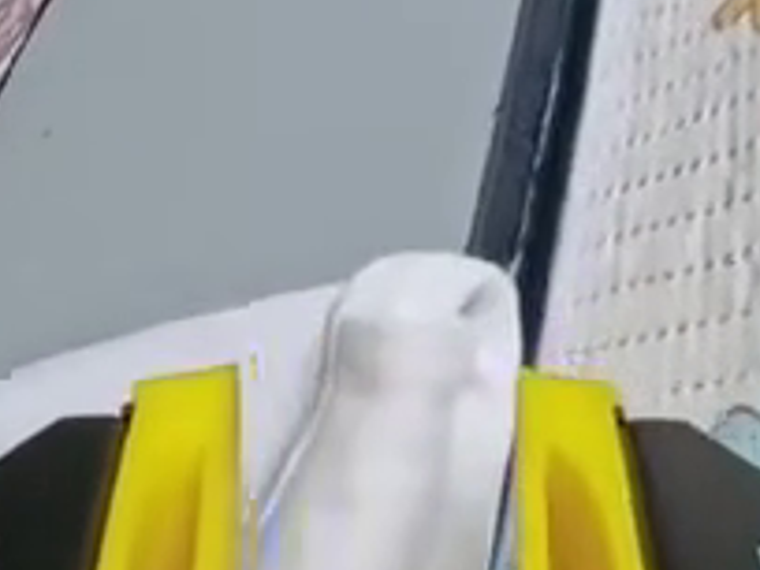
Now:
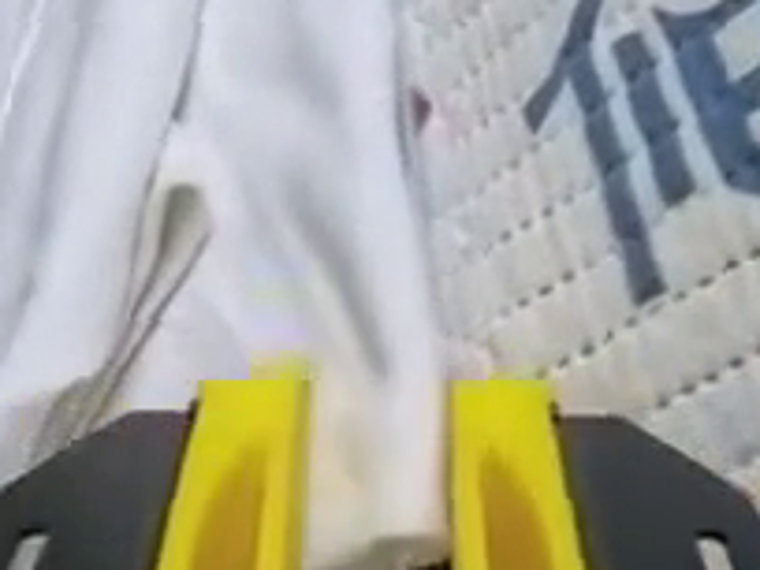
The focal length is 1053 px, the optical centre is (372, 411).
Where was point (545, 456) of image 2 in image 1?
moved
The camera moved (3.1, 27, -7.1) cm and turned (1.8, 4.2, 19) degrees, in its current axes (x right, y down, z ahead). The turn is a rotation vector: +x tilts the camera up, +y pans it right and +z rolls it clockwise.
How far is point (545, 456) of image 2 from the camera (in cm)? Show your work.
In image 1: it moved, so can't triangulate
Depth by eye ≈ 10.5 cm
